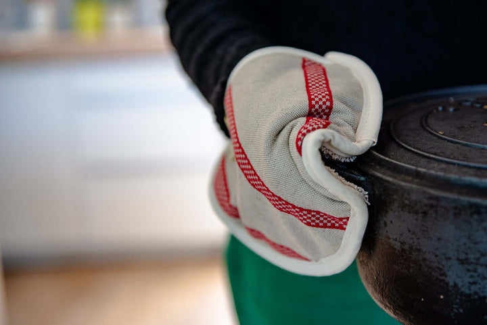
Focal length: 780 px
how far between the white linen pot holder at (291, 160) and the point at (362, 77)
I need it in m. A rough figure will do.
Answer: Around 0.11 meters
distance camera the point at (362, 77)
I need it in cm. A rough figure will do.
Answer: Around 65 centimeters
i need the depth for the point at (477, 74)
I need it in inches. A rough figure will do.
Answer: Around 31 inches
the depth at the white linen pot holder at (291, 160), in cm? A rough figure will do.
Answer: Around 59 centimeters
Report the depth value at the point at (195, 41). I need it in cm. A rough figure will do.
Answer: Around 80 centimeters
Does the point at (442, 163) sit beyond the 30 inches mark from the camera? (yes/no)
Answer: No
